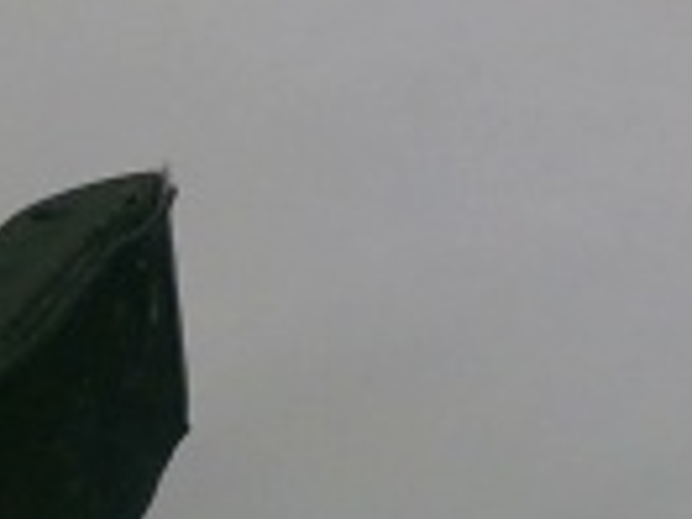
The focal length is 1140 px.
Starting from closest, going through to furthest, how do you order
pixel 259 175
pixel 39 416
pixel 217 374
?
pixel 39 416
pixel 217 374
pixel 259 175

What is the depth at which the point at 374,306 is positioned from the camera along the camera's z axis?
0.27m

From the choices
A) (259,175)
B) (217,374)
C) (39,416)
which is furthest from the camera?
(259,175)

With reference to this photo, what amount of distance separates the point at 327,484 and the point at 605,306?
0.254 feet

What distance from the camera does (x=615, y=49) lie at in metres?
0.34

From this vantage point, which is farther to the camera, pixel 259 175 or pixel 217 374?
pixel 259 175

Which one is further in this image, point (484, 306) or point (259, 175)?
point (259, 175)

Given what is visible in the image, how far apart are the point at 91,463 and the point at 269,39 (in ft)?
0.92

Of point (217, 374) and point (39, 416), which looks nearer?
point (39, 416)

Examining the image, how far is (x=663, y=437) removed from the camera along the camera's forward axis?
0.782ft

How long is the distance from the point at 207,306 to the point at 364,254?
3.9 cm

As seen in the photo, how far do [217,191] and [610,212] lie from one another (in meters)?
0.10

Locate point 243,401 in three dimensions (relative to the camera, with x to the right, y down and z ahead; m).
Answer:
(-0.021, 0.030, 0.258)

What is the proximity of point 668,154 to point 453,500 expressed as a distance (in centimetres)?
12.1

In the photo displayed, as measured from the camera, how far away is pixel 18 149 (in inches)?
12.88

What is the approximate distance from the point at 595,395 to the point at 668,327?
27mm

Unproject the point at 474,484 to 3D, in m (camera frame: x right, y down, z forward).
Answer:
(0.027, 0.046, 0.237)

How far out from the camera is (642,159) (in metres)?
0.30

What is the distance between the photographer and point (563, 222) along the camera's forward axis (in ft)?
0.94

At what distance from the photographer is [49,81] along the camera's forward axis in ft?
1.14

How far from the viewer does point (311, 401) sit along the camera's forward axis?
25.6cm

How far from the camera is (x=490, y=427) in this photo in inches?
9.67

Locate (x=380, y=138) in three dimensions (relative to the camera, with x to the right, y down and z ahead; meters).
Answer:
(0.010, -0.034, 0.316)
